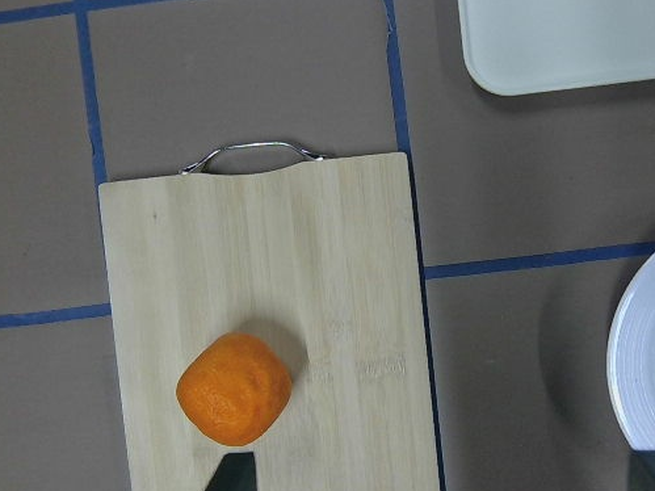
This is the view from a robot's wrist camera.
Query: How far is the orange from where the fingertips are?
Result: roughly 28.0cm
